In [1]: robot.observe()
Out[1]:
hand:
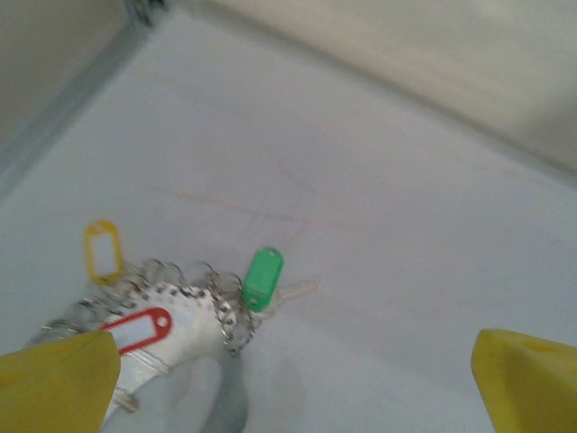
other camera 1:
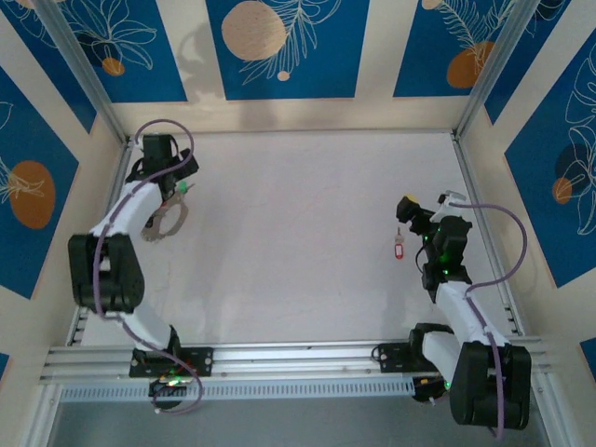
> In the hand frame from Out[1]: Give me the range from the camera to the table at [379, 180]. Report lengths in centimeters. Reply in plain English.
Roughly 31.2 centimetres.
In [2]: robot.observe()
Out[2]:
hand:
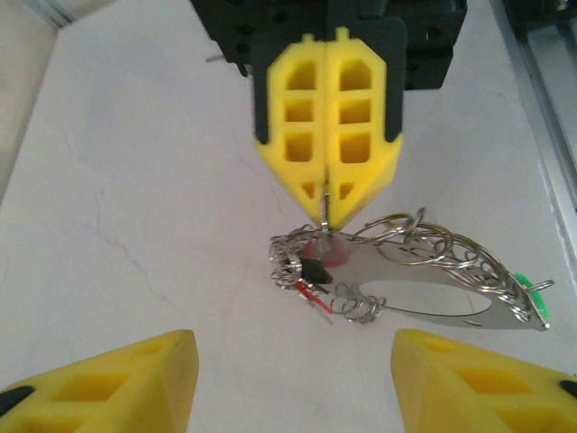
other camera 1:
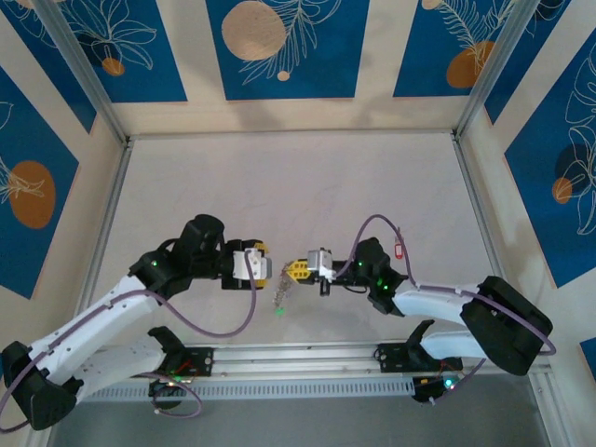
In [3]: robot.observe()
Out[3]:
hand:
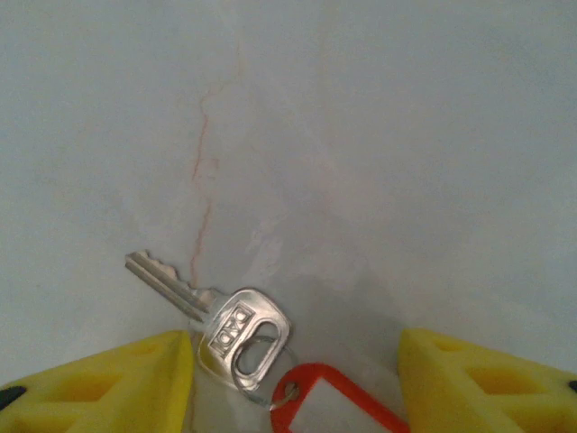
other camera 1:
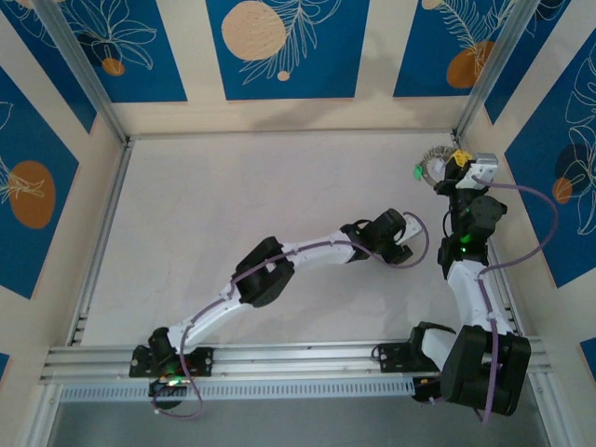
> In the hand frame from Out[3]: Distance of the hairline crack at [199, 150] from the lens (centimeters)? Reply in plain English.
Depth: 11.9 centimetres.
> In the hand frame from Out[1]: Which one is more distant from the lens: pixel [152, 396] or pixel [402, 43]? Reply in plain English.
It would be pixel [402, 43].
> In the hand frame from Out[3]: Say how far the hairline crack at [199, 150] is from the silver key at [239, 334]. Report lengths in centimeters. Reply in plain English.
They're about 6.1 centimetres apart.
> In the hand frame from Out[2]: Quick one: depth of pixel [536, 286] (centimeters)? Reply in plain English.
23.2 centimetres, roughly.
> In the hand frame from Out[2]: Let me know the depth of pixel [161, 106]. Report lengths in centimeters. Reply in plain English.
I'd estimate 47.6 centimetres.
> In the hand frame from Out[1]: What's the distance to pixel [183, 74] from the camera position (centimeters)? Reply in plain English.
I'd estimate 32.4 centimetres.
